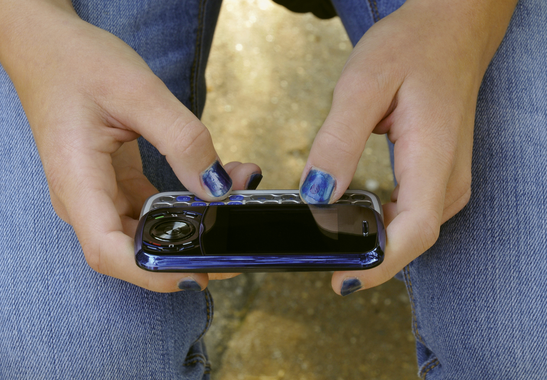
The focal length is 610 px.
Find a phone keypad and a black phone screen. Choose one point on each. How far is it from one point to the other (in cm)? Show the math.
Phone keypad: at (254, 200), depth ≈ 28.6 cm
Black phone screen: at (288, 228), depth ≈ 26.8 cm
Difference across the image ≈ 2.0 cm
Depth difference = 28.6 - 26.8 = 1.8 cm
Total distance = √(difference across the image² + depth difference²) = √(2.0² + 1.8²) = 2.7 cm
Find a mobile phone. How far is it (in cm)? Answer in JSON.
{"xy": [260, 234], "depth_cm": 26.7}
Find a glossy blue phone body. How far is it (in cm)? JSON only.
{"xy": [260, 260], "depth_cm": 25.6}
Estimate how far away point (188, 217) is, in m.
0.275
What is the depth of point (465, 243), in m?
0.296
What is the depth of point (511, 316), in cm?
28.5
